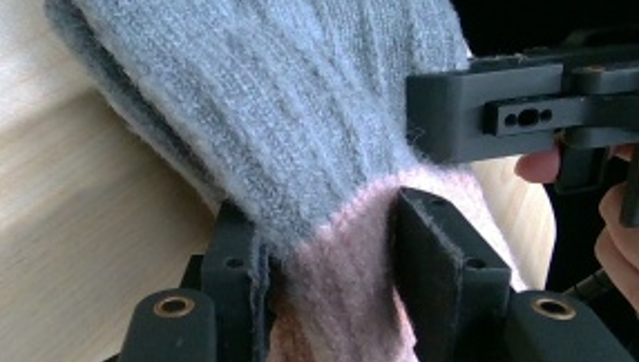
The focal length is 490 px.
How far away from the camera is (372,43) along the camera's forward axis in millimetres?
125

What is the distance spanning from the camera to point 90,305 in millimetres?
104

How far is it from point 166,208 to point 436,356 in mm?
79

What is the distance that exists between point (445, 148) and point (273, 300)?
6.2 centimetres

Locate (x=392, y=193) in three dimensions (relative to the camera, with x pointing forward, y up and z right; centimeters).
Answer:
(10.3, -0.3, 1.5)

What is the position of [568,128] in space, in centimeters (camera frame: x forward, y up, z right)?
(13.1, 1.4, 6.5)

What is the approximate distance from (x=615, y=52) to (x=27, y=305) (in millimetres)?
176

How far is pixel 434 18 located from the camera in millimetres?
141

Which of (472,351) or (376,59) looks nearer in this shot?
(472,351)

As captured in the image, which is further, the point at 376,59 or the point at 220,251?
the point at 376,59

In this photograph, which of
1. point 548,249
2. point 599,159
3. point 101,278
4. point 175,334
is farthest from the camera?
point 548,249

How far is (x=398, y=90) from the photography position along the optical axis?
12.5 centimetres

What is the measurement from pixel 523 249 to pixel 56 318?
25.2cm

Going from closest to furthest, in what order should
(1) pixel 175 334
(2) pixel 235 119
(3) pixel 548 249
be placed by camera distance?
(1) pixel 175 334
(2) pixel 235 119
(3) pixel 548 249

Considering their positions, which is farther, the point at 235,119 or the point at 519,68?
the point at 519,68

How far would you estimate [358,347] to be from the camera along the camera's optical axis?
0.087m

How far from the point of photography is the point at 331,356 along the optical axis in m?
0.084

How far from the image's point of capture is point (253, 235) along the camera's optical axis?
82mm

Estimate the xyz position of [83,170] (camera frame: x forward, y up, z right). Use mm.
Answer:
(112, 2, -56)

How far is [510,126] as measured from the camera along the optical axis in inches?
4.98

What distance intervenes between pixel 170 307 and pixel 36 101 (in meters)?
0.072

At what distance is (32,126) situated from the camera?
10.7 centimetres
